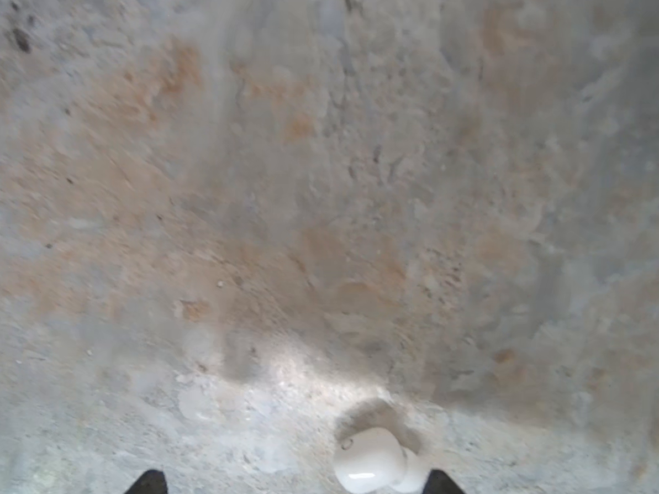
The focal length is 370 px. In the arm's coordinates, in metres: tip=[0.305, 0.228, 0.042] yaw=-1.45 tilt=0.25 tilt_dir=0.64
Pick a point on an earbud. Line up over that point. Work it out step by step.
Earbud: at (370, 465)
Going straight down, the gripper lands at: (303, 416)
Offset right in the picture: about 0.023 m
Offset up in the picture: about -0.013 m
Picture right, in the arm's axes = (cos(yaw), sin(yaw)) = (cos(-1.45), sin(-1.45)) = (0.121, -0.993)
Picture up, in the arm's axes = (-sin(yaw), cos(yaw)) = (0.993, 0.121)
Move = offset right * picture right + offset up * picture up = 0.023 * (0.121, -0.993) + (-0.013) * (0.993, 0.121) = (-0.010, -0.024) m
Goal = tip + move = (0.305, 0.228) + (-0.010, -0.024) = (0.295, 0.204) m
Length of the move = sqrt((-0.010)^2 + (-0.024)^2) = 0.026 m
Lined up before the move (within 0.02 m)? 0.026 >= 0.02, so no
